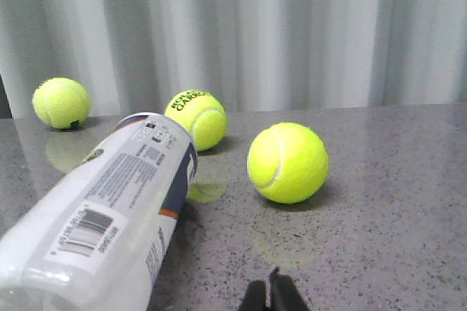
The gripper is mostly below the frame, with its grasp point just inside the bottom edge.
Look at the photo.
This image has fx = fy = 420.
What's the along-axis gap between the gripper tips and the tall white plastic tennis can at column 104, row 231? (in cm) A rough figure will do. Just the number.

8

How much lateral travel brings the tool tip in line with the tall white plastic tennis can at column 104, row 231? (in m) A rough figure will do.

0.08 to the left

